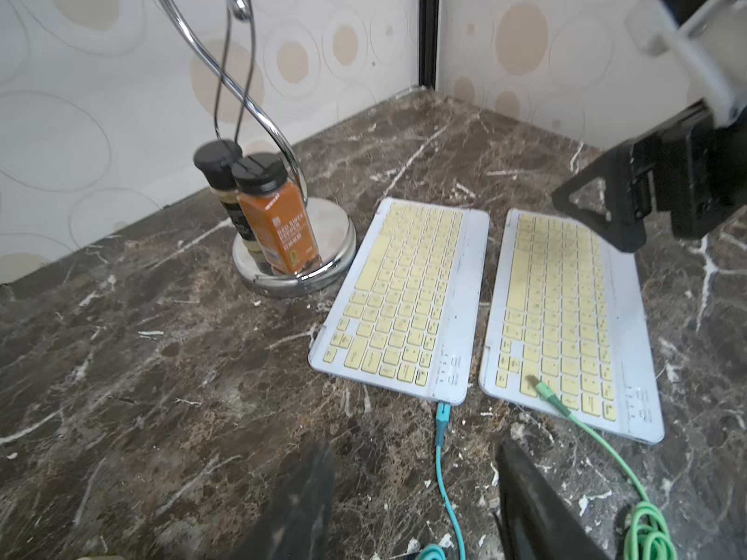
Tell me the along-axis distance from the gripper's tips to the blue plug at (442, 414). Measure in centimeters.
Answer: 12.2
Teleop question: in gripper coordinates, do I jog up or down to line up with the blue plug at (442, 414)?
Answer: down
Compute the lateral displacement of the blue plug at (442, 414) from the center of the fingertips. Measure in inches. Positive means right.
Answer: 0.9
